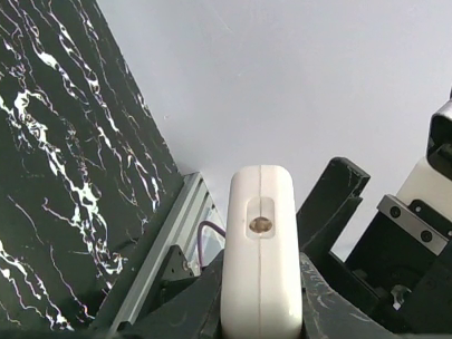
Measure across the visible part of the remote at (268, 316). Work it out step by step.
Real size ≈ 1.6 cm
Edges: (220, 316), (301, 316)
Size in pixels = 301 - 220 = 81 px
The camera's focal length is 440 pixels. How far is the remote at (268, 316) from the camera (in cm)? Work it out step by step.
Distance from the camera = focal length × real size / size in pixels = 440 × 1.6 / 81 = 8.7 cm
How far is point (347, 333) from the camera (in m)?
0.080
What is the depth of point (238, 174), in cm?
11.5
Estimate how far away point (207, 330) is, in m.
0.081
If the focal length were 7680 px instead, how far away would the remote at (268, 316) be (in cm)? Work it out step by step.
Distance from the camera = focal length × real size / size in pixels = 7680 × 1.6 / 81 = 151.7 cm
